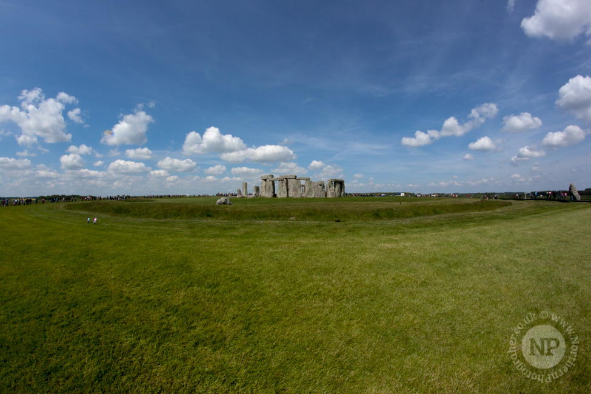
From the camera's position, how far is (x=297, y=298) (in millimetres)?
4969

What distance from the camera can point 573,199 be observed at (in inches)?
1578

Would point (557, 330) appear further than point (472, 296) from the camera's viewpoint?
No

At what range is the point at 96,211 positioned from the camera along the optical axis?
22.3m

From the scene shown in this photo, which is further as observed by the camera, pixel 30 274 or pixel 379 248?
pixel 379 248

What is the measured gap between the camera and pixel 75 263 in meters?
6.08

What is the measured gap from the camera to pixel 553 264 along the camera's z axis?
708cm

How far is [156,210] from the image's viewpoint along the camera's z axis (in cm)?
2081

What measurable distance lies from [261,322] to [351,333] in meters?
1.46

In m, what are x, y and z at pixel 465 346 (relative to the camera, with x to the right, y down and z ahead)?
(2.55, 2.24, 3.85)

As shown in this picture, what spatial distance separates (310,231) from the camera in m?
11.4

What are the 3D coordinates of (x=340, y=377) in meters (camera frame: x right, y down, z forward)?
(0.59, 2.34, 3.34)

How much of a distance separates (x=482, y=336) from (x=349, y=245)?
461cm

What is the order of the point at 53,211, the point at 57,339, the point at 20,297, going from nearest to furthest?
the point at 57,339
the point at 20,297
the point at 53,211

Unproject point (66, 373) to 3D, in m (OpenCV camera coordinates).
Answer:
(-2.91, 2.25, 3.28)

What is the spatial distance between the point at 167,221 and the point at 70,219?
5.60 m

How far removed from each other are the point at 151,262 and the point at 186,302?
2.21 meters

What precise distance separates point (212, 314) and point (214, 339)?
556mm

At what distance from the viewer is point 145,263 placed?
6137 millimetres

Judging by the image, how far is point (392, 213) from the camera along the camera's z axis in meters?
20.8

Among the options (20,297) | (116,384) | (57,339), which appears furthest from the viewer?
(20,297)

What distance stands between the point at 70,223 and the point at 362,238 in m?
13.3

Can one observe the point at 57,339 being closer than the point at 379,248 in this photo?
Yes
